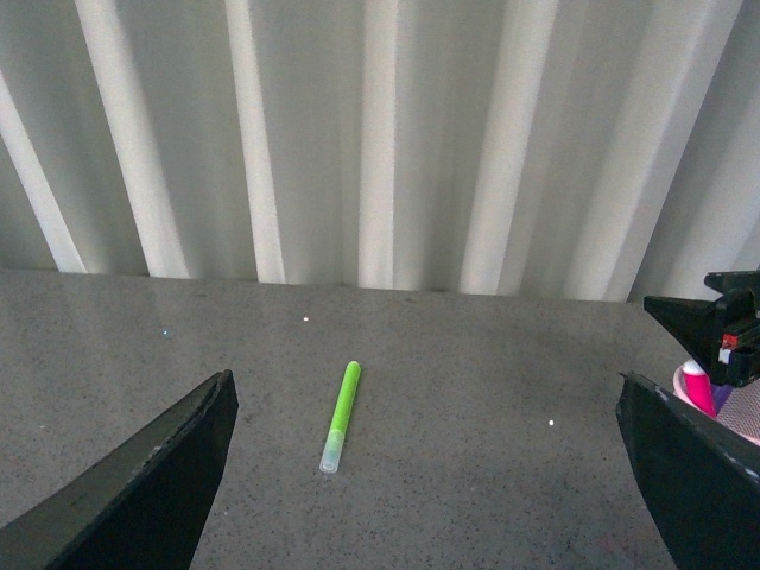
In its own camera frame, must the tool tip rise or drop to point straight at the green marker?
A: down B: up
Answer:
A: down
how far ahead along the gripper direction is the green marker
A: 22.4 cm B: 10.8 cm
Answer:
A: 22.4 cm
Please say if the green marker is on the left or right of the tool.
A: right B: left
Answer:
B: left
